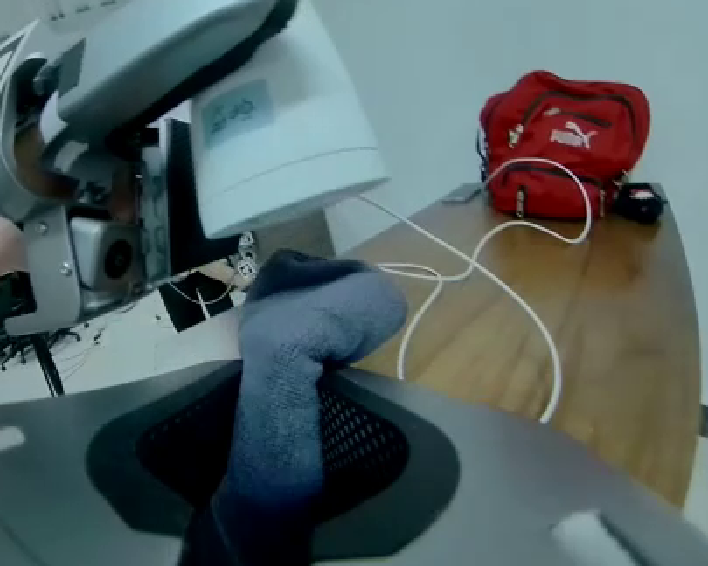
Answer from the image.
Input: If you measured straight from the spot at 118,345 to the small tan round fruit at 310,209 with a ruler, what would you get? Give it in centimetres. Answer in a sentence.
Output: I can't find the small tan round fruit in this picture.
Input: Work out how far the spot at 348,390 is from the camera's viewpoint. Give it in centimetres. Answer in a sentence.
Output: From where the picture was taken, the spot at 348,390 is about 9.0 cm away.
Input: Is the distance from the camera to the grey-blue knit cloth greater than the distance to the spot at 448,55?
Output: No
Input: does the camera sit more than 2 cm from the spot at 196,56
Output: Yes
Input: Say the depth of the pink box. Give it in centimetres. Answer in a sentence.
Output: I can't see the pink box here.
